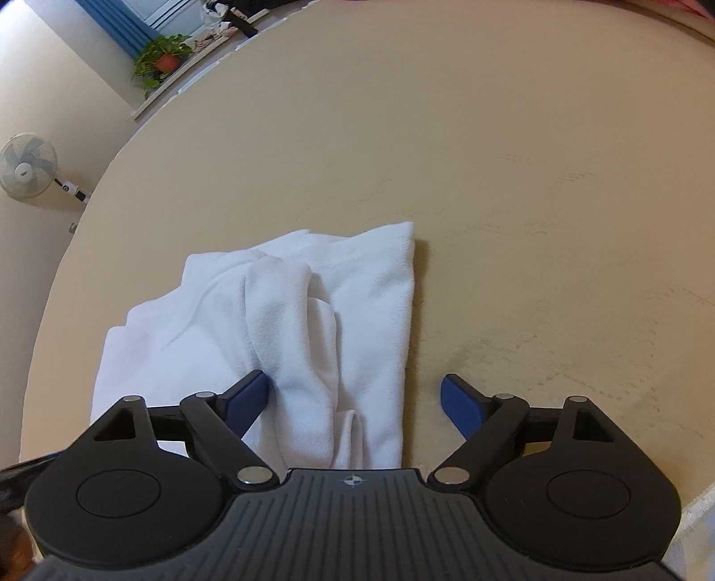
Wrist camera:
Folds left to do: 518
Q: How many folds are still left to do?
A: There are 518 folds left to do.
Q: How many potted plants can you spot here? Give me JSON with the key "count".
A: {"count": 1}
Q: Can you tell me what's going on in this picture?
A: A black two-fingered gripper is positioned over a crumpled white cloth on a broad tan surface, with parts of a room visible behind it.
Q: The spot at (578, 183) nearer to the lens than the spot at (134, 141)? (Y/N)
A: Y
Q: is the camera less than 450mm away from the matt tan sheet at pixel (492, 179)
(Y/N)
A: Y
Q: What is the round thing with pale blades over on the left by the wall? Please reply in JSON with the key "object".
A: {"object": "fan"}
